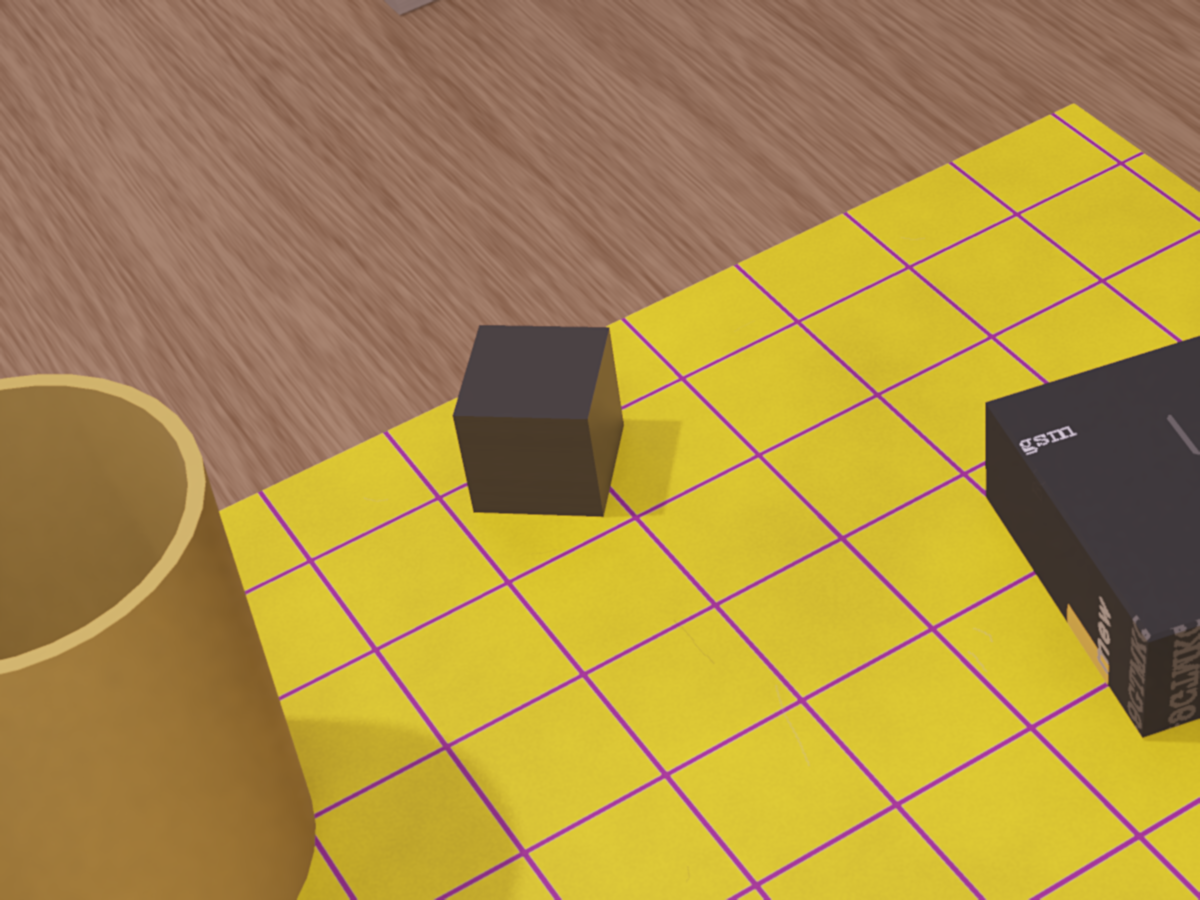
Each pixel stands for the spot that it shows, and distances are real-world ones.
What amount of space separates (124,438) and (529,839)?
112mm

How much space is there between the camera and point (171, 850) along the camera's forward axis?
16.67 inches

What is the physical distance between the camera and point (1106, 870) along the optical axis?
0.445m

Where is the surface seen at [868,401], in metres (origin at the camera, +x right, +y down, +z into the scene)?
(0.062, -0.011, 0.546)

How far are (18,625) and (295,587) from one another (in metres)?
0.072

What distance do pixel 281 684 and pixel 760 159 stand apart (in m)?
1.312

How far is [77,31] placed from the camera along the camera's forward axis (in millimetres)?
2014

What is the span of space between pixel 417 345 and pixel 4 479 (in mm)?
1220

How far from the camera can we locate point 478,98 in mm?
1874

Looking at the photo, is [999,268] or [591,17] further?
[591,17]

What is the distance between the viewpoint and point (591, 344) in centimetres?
52.5

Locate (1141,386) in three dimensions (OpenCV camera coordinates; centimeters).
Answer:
(11.3, -1.3, 49.5)

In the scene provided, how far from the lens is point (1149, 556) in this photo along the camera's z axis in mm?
461

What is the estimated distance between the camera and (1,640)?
0.470 metres

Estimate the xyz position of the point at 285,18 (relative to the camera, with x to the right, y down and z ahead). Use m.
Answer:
(-0.264, -0.362, 1.991)

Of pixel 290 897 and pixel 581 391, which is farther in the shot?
pixel 581 391

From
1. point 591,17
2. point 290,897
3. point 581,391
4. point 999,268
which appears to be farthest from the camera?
point 591,17

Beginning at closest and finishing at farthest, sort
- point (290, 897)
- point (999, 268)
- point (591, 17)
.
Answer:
point (290, 897) → point (999, 268) → point (591, 17)

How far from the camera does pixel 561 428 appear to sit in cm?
51.1

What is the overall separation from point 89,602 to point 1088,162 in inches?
10.97

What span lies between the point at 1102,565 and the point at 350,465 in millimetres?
181

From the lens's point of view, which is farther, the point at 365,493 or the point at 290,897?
the point at 365,493

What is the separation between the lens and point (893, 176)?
174.0 centimetres
